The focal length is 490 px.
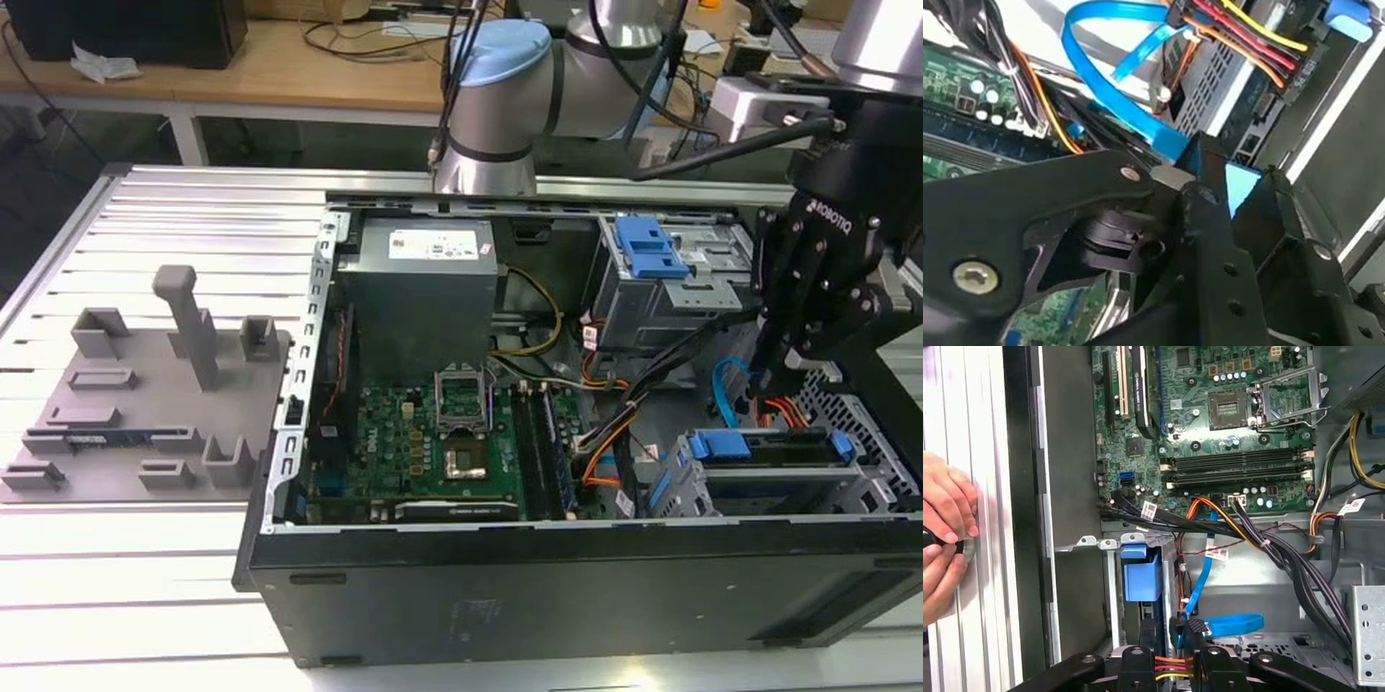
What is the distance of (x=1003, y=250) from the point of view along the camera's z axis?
7.5 centimetres

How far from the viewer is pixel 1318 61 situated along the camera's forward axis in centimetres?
16.8

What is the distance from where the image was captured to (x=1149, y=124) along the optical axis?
0.158 meters

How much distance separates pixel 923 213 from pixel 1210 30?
0.406 feet

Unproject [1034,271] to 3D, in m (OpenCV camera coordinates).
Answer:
(-0.022, 0.018, 0.091)

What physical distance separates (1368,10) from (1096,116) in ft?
0.519

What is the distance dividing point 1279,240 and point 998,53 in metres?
0.183

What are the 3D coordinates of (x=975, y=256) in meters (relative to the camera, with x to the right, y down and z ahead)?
(-0.026, 0.012, 0.072)

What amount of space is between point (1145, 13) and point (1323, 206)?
148 mm

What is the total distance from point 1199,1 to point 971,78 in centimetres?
18.9

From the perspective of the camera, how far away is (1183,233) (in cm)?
10.1

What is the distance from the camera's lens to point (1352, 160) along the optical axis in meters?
0.257

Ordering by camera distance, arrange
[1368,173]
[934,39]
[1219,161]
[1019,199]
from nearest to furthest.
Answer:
[1019,199] → [1219,161] → [1368,173] → [934,39]

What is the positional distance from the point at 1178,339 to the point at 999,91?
0.269 m

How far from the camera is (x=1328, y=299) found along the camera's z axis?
0.308 ft

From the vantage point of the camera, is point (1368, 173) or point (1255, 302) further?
point (1368, 173)

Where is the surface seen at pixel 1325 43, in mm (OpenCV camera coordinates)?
(61, -46, 173)

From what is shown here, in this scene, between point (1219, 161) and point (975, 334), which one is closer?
point (975, 334)

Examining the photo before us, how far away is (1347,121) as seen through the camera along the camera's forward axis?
27.3 cm

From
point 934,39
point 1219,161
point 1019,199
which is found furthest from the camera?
point 934,39

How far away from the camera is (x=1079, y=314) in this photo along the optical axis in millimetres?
375

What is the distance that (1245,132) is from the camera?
0.192 metres

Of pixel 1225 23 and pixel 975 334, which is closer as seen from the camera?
pixel 975 334
